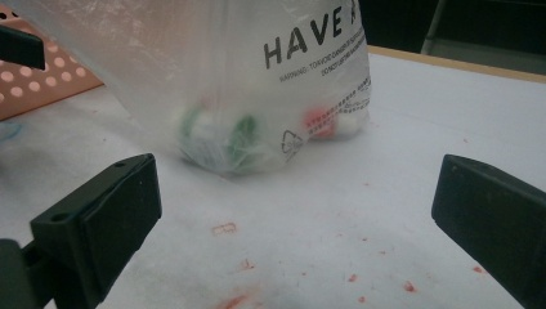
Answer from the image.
Question: What is the direct line distance between the point at (365,169) and the point at (350,133), in metres? Tell me briefly.
Answer: That's roughly 0.043 m.

Question: camera to the point at (496,48) distance pls
(in metres) Tell me briefly.
Answer: Somewhere near 1.318 m.

Question: distance from camera to the point at (321,120), in metres? Tell me briefly.
Answer: Roughly 0.197 m from the viewpoint.

Question: Let me know the depth of the point at (347,243). (in metres) Tell me briefly.
Answer: 0.154 m, roughly.

Question: From the camera, how far is the point at (71,182), in metres? Tell me briefly.
Answer: Roughly 0.200 m from the viewpoint.

Question: Give me the depth of the point at (350,133). (in metres) Tell me briefly.
Answer: Maybe 0.233 m.

